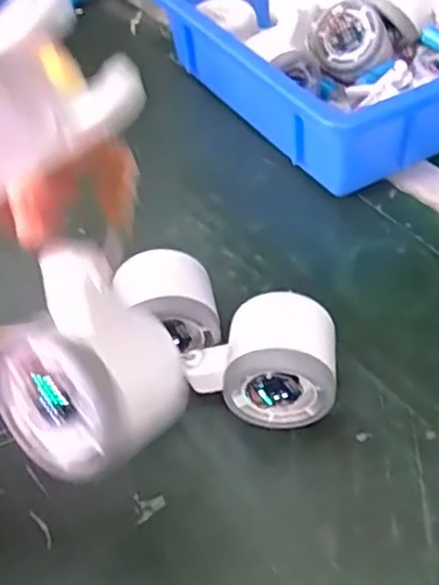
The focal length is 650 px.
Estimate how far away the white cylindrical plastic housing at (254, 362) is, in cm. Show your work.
Opposite edges: (183, 360), (337, 360)
Actual size: about 8.4 cm
Size in pixels = 337 - 183 = 154 px
Depth = focal length * actual size / size in pixels = 650 * 8.4 / 154 = 35.5 cm
